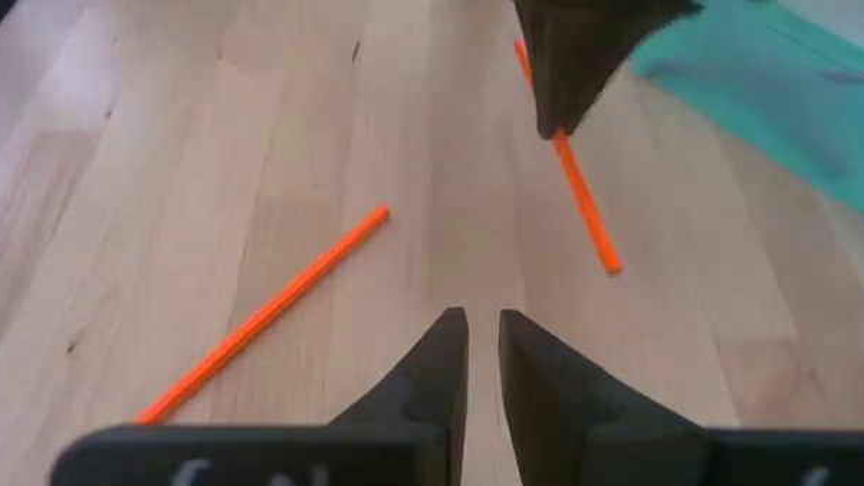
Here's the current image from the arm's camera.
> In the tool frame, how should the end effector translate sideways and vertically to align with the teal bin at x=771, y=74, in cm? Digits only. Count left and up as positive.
-19.1, 6.1
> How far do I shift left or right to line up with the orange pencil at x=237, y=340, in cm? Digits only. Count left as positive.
10.3
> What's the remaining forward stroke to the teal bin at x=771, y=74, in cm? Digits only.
21.2
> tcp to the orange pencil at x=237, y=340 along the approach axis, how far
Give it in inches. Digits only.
3.4
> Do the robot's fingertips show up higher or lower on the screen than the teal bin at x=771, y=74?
lower
